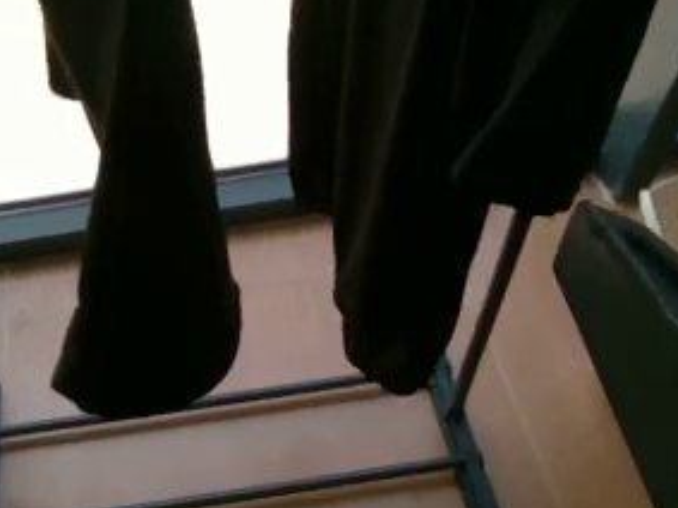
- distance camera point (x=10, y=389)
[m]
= 1.31
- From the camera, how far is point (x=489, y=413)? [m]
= 1.29
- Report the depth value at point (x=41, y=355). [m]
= 1.35
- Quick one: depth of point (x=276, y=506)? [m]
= 1.17
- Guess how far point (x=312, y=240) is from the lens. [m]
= 1.48
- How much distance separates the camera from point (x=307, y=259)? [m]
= 1.45
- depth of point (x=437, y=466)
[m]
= 1.21
